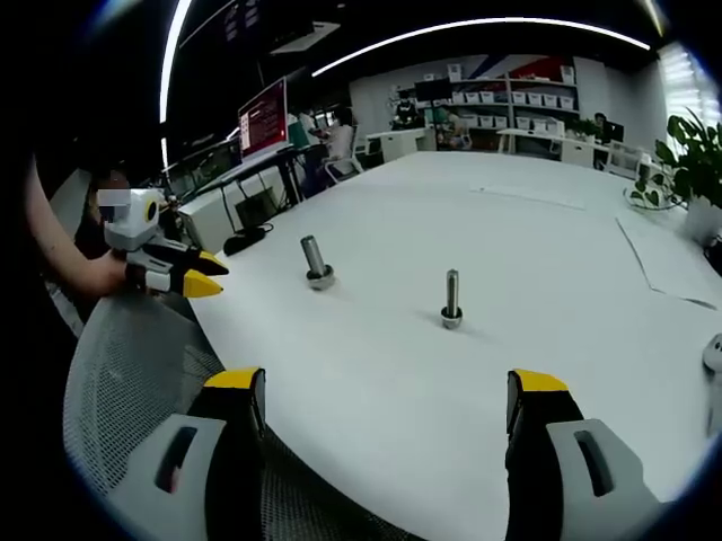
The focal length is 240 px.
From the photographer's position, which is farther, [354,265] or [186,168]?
[186,168]

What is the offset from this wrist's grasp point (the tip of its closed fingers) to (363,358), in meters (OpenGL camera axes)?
(-0.023, -0.026, -0.079)

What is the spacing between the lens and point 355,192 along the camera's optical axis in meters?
0.657

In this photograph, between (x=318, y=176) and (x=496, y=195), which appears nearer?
(x=496, y=195)

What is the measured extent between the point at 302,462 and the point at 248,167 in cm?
68.0

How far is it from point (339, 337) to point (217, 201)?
237.1 cm

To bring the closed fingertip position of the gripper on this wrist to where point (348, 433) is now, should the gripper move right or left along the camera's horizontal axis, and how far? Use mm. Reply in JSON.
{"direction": "left", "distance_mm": 33}

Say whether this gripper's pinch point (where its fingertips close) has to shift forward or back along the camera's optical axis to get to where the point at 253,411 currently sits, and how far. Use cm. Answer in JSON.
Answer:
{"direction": "back", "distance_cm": 5.6}

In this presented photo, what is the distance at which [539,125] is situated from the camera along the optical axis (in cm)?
211.0

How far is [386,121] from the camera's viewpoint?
4935 millimetres

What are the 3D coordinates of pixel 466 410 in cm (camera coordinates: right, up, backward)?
(6.6, -10.5, -14.6)

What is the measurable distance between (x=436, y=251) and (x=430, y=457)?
26.0 cm

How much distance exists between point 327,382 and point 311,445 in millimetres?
61

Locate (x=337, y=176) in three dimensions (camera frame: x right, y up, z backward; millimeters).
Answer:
(-409, 974, -2332)

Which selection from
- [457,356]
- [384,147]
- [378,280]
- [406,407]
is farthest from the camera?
[384,147]

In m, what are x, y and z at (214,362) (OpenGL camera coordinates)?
(-0.204, -0.117, -0.232)

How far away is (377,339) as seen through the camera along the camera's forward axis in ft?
0.728

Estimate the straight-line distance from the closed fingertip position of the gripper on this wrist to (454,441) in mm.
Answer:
78

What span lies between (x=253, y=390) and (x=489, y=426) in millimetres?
154

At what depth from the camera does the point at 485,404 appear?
0.480ft

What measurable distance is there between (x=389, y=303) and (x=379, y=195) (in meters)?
0.398

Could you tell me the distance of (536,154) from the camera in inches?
129.17

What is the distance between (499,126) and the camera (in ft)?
12.555

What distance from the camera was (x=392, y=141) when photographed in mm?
3206

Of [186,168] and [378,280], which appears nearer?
[378,280]

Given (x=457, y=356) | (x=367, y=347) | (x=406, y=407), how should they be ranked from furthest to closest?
(x=367, y=347) → (x=457, y=356) → (x=406, y=407)

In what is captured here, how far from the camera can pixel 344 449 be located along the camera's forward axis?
137 mm
